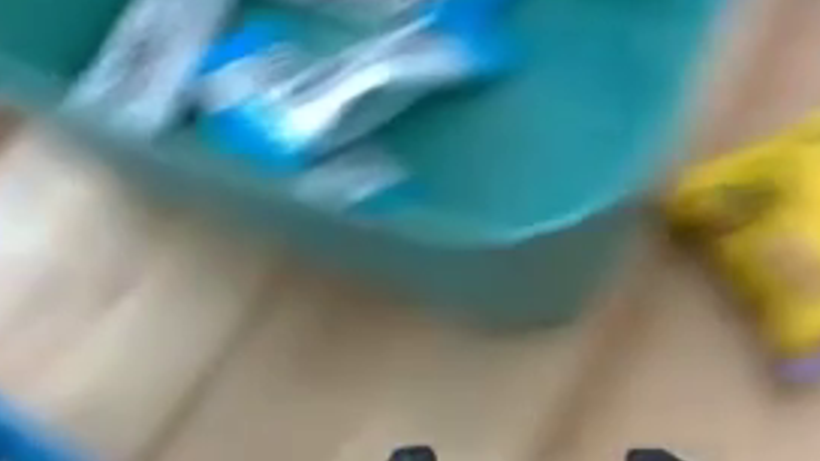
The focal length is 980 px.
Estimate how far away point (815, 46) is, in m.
0.30
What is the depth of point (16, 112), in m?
0.33
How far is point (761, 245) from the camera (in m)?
0.26
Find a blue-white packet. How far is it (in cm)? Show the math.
Position in the image: (131, 85)
Opposite edges: (125, 9), (209, 51)
Span in pixels = sqrt((209 - 125)^2 + (51 - 9)^2) = 94 px
True span: about 2.9 cm
Distance from the camera = focal length * true span / span in pixels = 980 * 2.9 / 94 = 30.2 cm
